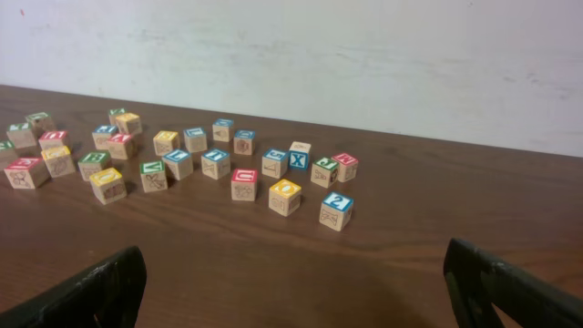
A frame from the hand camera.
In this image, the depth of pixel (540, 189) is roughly 18.0 in.
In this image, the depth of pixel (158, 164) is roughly 15.6 in.
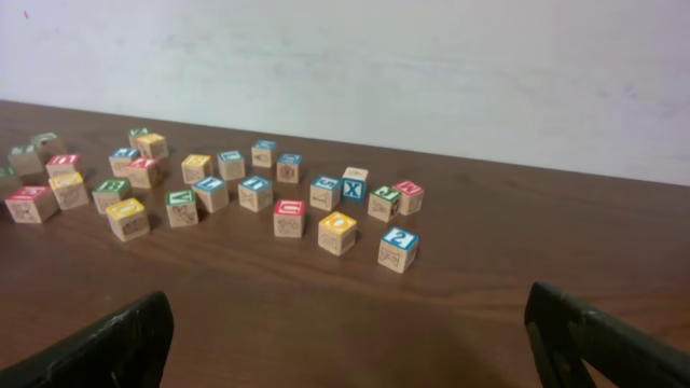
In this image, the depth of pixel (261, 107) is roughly 24.6 in.
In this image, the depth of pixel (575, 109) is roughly 21.2 in.
